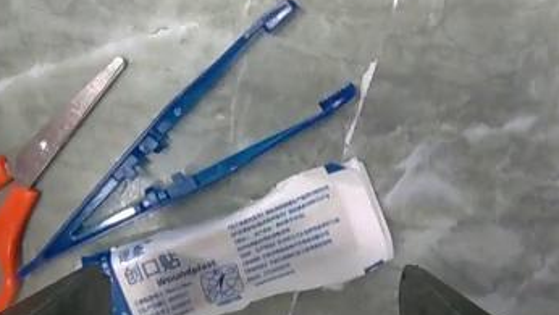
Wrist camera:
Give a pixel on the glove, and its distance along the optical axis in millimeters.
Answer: Glove not found
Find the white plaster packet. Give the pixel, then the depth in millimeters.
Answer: (247, 252), 176 millimeters
